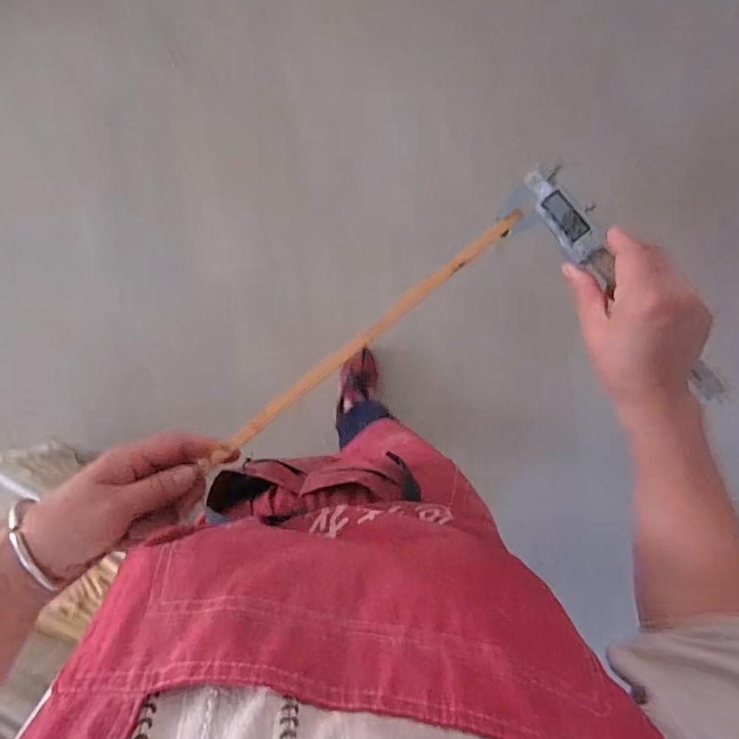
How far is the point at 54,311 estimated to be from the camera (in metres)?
1.477

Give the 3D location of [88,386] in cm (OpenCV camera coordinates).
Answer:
(-91.4, 5.7, 156.5)

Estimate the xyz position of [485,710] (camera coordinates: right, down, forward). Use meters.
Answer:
(0.048, 0.141, 0.200)

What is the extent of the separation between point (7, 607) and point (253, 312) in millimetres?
1128

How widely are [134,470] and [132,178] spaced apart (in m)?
1.261

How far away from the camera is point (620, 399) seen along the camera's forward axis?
1.235 feet

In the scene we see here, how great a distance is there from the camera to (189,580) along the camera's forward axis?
24.7 centimetres

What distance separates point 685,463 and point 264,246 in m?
1.219

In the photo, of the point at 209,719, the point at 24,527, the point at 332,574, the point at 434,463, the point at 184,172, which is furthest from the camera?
the point at 184,172

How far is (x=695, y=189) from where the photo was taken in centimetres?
100.3

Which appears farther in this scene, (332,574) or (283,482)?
(283,482)

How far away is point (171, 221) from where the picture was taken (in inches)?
56.44

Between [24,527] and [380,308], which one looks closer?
[24,527]

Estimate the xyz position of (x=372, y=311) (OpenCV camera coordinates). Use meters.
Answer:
(0.007, -0.174, 1.475)

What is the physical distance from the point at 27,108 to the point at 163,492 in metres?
1.746

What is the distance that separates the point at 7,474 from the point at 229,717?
124.4 cm

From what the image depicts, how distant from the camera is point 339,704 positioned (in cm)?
19.7

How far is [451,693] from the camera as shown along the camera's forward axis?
0.204 metres

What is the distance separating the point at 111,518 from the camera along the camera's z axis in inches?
13.34

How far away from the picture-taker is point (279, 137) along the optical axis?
1425 millimetres

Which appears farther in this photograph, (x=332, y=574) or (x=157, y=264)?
(x=157, y=264)

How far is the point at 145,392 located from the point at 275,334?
0.550 metres

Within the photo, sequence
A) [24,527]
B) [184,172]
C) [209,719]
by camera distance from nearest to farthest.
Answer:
[209,719]
[24,527]
[184,172]
